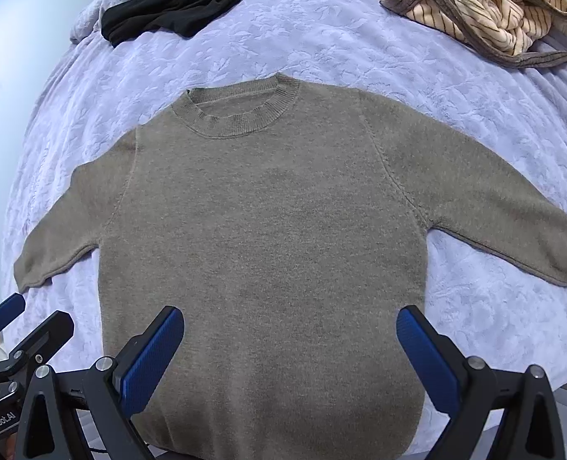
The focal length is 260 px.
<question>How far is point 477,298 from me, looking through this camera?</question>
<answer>21.6 centimeters</answer>
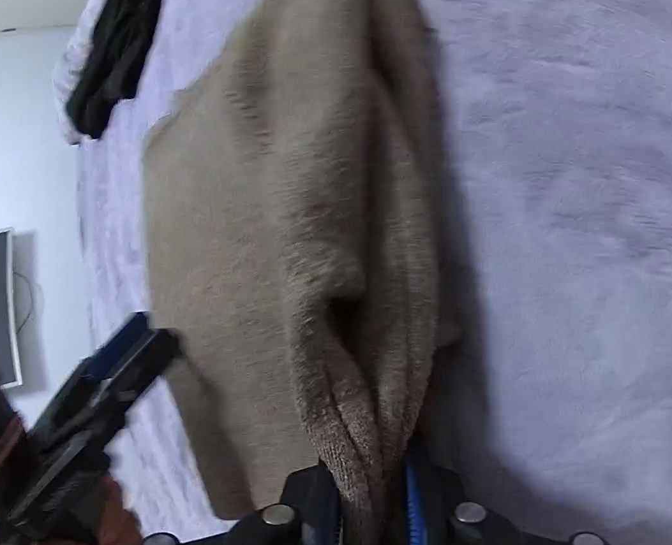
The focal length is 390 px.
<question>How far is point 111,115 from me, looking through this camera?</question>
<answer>60.5 centimeters</answer>
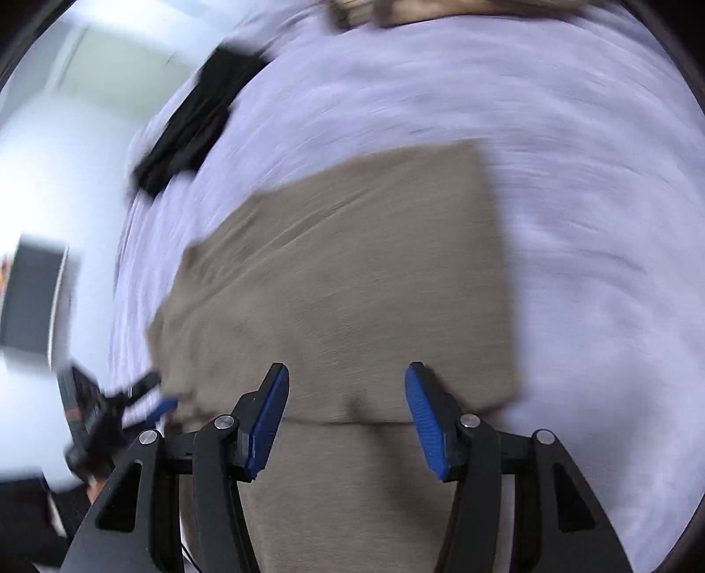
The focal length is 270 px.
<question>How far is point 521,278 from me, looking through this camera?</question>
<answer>11.2 centimeters</answer>
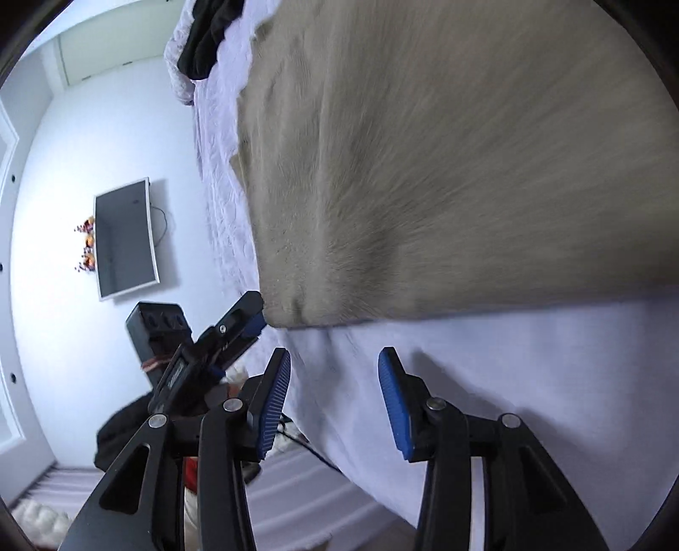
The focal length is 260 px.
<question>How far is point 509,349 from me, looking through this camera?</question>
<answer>7.1 centimeters</answer>
